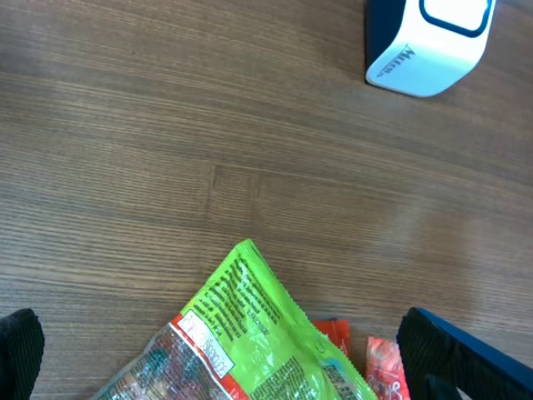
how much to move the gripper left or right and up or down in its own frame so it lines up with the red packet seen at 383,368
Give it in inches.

It's 5 inches to the right and 6 inches down.

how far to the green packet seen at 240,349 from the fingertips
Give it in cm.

Roughly 14 centimetres.

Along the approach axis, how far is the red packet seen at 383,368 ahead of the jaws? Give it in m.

0.11 metres forward.

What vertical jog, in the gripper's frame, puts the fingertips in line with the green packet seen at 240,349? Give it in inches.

You'd move 4 inches down.

